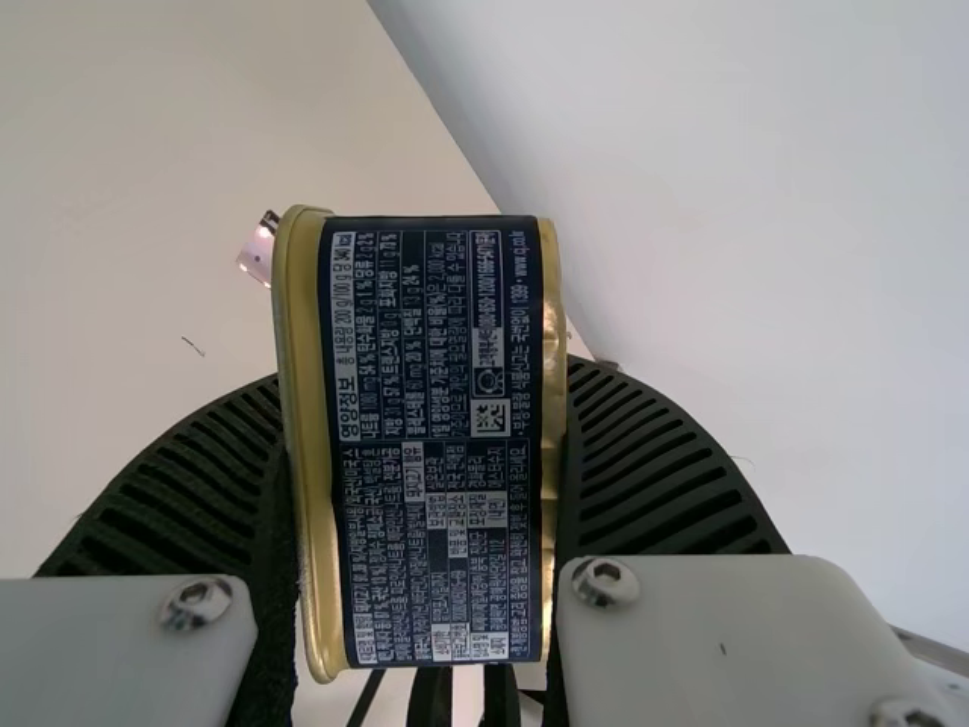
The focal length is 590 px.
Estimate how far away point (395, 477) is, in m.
0.101
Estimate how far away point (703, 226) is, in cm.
66.4
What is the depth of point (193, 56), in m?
0.402
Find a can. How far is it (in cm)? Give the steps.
Location: (439, 439)
Edge pixels: (410, 219), (449, 664)
Size in the image = √((449 - 410)² + (664 - 219)²) = 447 px
Real size ≈ 8.1 cm
Depth = focal length · real size / size in the image = 590 · 8.1 / 447 = 10.7 cm
